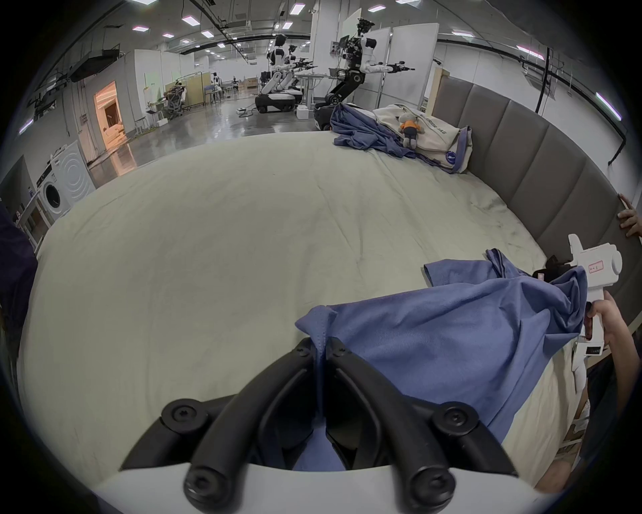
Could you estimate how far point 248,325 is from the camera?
0.167m

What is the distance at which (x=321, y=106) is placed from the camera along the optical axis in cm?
176.5

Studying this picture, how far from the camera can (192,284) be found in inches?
7.33

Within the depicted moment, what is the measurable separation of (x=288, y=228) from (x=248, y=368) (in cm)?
17.7

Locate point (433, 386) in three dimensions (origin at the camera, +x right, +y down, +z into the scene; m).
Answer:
(0.101, 0.115, 0.126)

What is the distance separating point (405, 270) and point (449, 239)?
12.9 cm

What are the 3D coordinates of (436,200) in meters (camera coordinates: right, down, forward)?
(0.245, -0.121, 0.344)

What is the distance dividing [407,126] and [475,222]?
37.8cm

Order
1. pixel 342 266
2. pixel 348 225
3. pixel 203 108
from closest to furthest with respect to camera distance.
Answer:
1. pixel 342 266
2. pixel 348 225
3. pixel 203 108

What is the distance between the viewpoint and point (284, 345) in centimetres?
16.0

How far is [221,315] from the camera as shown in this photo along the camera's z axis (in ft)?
0.557

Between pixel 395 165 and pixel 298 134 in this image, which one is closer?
pixel 395 165

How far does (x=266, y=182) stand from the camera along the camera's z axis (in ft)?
1.064

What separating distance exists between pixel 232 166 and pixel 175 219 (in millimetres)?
186

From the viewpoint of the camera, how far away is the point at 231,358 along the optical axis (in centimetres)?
14.5

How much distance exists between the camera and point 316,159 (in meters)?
0.401

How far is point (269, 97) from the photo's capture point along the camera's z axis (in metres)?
2.449

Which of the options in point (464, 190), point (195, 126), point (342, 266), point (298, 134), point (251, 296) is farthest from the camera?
point (195, 126)

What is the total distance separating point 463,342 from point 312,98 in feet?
14.013

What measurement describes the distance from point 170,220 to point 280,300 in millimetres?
241

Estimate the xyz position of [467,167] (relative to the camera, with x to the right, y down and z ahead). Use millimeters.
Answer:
(551, -341, 521)

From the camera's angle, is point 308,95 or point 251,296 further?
point 308,95

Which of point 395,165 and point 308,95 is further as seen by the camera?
point 308,95
